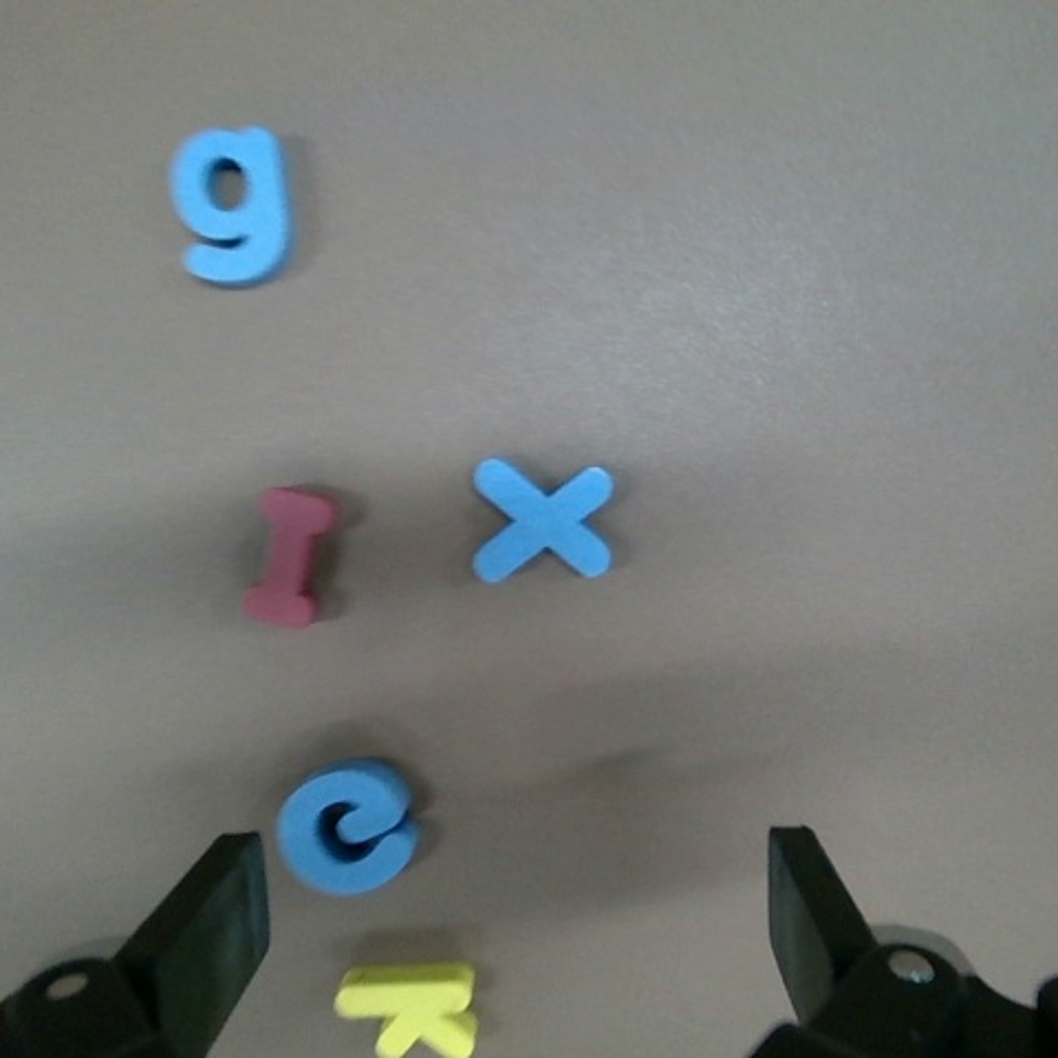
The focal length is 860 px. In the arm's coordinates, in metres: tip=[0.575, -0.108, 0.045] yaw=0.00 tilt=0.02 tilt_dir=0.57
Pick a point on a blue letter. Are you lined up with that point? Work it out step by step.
Blue letter: at (250, 236)
Where the gripper would land: (526, 753)
Error right in the picture ≈ -0.059 m
Error up in the picture ≈ 0.123 m
Picture right, in the arm's axes = (cos(yaw), sin(yaw)) = (cos(0.00), sin(0.00)) = (1.000, 0.000)
Picture up, in the arm's axes = (-sin(yaw), cos(yaw)) = (0.000, 1.000)
Move = error right * picture right + error up * picture up = -0.059 * (1.000, 0.000) + 0.123 * (0.000, 1.000) = (-0.059, 0.123) m
New position = tip + move = (0.575, -0.108) + (-0.059, 0.123) = (0.516, 0.015) m
Length of the move = sqrt((-0.059)^2 + 0.123^2) = 0.136 m
Lined up (within 0.02 m)? 0.136 >= 0.02, so no
